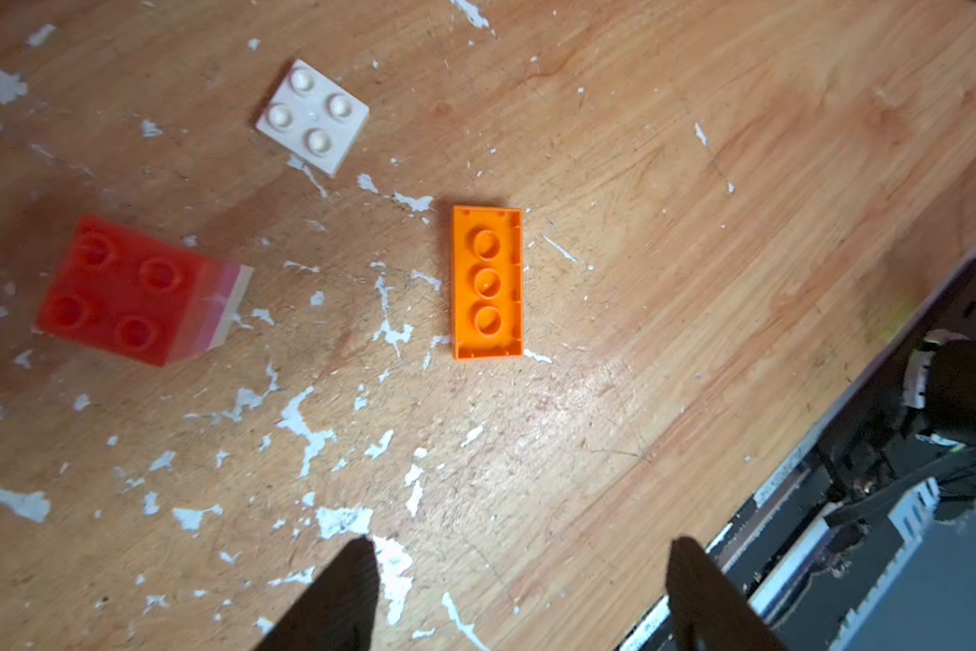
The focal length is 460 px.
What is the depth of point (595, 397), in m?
0.24
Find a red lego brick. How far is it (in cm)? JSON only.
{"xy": [145, 300], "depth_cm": 12.8}
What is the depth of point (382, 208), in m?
0.20
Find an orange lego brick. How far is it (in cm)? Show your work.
Position in the image: (486, 229)
Edges: (452, 282), (522, 282)
Span in pixels = 522 - 452 = 70 px
Physical span ~ 3.2 cm
Distance from the camera = focal length * physical span / span in pixels = 460 * 3.2 / 70 = 21.0 cm
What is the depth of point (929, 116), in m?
0.31
